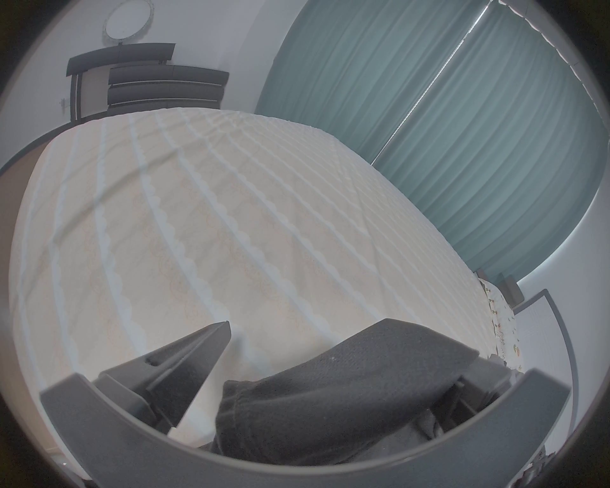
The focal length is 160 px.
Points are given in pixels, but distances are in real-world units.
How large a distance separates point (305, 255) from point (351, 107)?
1.58 m

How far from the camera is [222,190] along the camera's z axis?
0.780 feet

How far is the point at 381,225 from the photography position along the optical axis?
1.401 ft

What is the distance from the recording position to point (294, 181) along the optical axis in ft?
1.16

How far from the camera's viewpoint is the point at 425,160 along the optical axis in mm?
1013

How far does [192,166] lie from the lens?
0.781ft

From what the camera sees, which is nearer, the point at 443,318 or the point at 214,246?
the point at 214,246

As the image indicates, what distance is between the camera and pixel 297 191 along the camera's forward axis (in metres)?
0.33

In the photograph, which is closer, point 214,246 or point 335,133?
point 214,246

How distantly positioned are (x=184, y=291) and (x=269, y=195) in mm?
204

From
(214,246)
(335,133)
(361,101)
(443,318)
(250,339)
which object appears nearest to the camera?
(250,339)

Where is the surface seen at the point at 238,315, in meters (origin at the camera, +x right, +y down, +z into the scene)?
(-0.065, 0.070, 0.147)

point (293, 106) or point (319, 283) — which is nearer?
point (319, 283)

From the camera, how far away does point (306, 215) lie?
0.962ft

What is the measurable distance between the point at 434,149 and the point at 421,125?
0.675 feet

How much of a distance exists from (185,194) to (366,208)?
0.43 metres

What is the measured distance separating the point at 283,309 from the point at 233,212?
0.492 ft

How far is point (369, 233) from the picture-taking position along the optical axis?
367 mm

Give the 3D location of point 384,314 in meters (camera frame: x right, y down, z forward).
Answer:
(0.127, 0.111, 0.233)

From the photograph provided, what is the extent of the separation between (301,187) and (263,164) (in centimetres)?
10.2

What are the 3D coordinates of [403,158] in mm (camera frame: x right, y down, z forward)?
(795, -685, 1114)

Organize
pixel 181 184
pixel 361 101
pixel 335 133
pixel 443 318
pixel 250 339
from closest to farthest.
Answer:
pixel 250 339, pixel 181 184, pixel 443 318, pixel 361 101, pixel 335 133

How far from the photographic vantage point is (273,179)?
31.9cm
